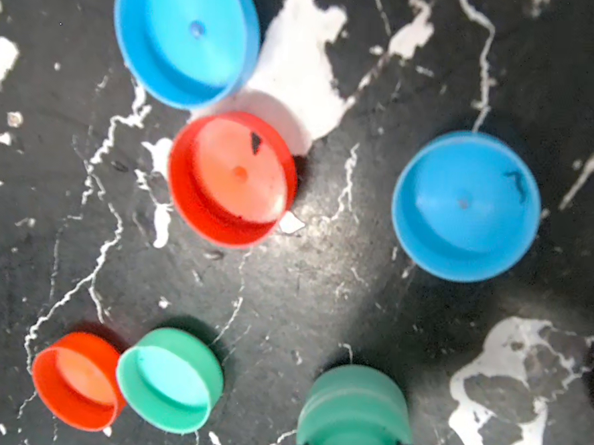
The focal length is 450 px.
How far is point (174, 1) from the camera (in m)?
0.086
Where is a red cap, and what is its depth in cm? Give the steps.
Location: (234, 179)
Endpoints: (177, 136), (282, 215)
Apparent size = √((282 - 177)² + (215 - 136)²) = 131 px
True size ≈ 2.6 cm
Distance = focal length · true size / apparent size = 450 · 2.6 / 131 = 8.9 cm
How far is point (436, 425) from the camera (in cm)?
11.1
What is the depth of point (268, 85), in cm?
9.0
